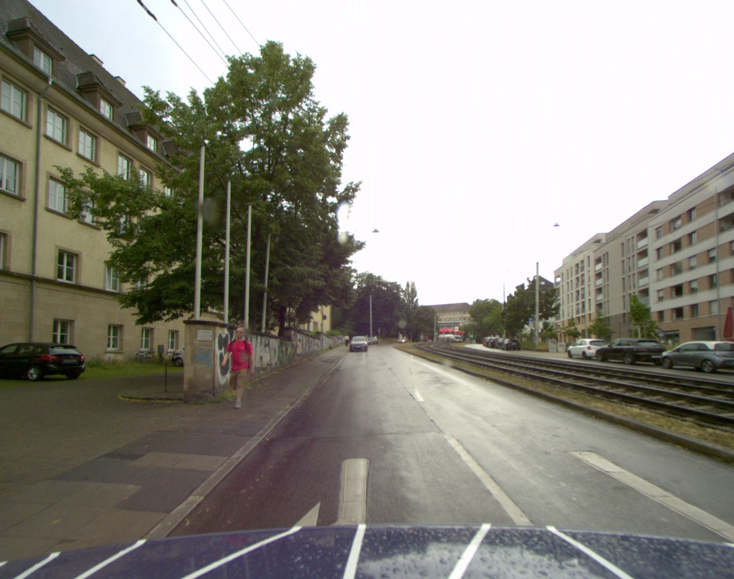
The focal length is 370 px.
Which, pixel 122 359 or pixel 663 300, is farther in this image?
pixel 663 300

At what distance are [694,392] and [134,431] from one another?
547 inches

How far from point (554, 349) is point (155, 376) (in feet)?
127

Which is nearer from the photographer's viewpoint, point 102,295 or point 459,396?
point 459,396

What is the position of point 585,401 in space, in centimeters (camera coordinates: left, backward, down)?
(-512, -839, 265)

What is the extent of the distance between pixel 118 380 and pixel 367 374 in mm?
11146

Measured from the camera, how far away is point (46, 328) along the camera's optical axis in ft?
63.2

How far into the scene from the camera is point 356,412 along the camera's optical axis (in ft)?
26.5

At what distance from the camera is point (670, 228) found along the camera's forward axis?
50153 millimetres

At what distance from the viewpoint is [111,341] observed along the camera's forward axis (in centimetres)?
2346

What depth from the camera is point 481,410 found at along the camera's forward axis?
7.97 m

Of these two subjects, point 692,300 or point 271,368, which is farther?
point 692,300

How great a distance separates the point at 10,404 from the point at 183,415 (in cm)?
570

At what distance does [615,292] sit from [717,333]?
24344mm

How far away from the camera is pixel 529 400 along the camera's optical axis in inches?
351

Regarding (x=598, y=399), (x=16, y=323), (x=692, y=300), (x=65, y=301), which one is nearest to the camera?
(x=598, y=399)

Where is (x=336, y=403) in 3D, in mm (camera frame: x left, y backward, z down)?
(771, -9099, 2923)

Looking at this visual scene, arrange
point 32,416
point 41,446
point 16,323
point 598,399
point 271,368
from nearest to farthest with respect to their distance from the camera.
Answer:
1. point 41,446
2. point 32,416
3. point 598,399
4. point 271,368
5. point 16,323

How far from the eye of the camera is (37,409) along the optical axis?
8.26m

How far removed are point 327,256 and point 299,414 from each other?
50.6 ft

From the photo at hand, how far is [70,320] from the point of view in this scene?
67.9 ft

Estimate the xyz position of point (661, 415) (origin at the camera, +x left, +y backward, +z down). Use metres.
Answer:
(-5.97, -7.21, 2.57)

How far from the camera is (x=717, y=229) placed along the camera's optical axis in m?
41.8
